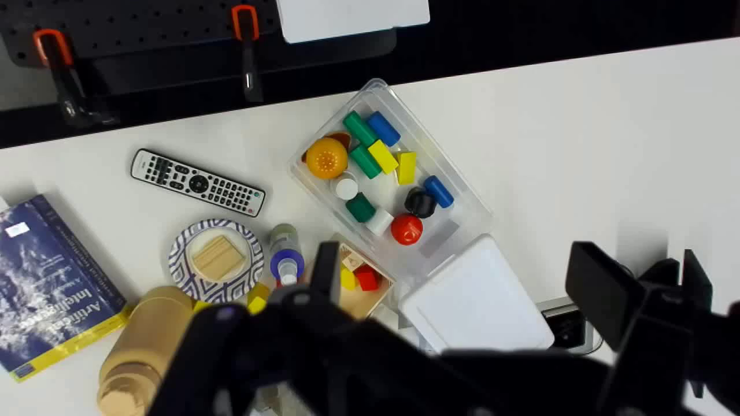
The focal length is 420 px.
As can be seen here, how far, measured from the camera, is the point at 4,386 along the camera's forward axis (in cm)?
70.5

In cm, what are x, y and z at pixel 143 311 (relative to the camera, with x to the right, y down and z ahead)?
(-36.1, 15.9, 66.4)

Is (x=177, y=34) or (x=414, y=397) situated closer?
(x=414, y=397)

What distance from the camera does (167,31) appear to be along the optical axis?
60.5 centimetres

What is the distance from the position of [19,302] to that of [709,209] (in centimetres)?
135.3

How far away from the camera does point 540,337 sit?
849mm

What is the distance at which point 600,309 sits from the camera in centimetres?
13.7

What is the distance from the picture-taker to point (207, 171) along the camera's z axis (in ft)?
2.284

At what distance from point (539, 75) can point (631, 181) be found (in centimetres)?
32.4

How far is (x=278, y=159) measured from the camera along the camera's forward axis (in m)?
0.728

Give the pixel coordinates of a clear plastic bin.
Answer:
(471, 210)

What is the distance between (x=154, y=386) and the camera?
0.561 meters

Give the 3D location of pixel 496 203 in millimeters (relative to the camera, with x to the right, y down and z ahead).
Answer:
(242, -12, 837)

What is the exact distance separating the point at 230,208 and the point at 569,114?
65.6 centimetres

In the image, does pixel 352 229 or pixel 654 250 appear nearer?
pixel 352 229

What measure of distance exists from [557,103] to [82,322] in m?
0.905

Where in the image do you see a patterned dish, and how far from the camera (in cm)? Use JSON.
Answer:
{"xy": [180, 268], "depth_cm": 72.2}

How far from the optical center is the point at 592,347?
91.6cm
